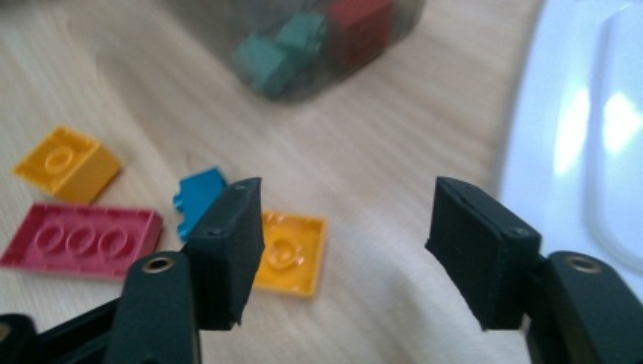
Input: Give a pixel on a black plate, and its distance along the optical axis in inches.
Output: I don't see any black plate in this image.
Input: How much distance separates the camera from the small orange square brick located at 291,251 in inches? No need to be exact. Answer in a sentence.
Output: The small orange square brick located at 291,251 has a depth from the camera of 6 inches.
